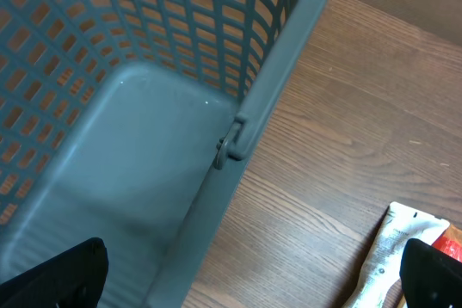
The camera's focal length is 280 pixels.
Operator: Compute the lateral displacement of the white tube at (409, 223) from the center of the fingertips. Measure in m. Roughly is fine. Use signs: + is right.
Robot: 0.21
Operator: Find the left/right offset of the basket at (127, 87) relative to the tips of the gripper. Measure in m. Roughly is fine. Count right as positive.
Robot: -0.19
Operator: Along the line the hand is pointing, how far ahead of the fingertips does the basket at (127, 87) lie in m? Roughly is fine.
Robot: 0.36
Operator: Measured only along the gripper's pointing direction, how far away from the fingertips is the white tube at (409, 223) in m? Roughly is fine.
Robot: 0.22
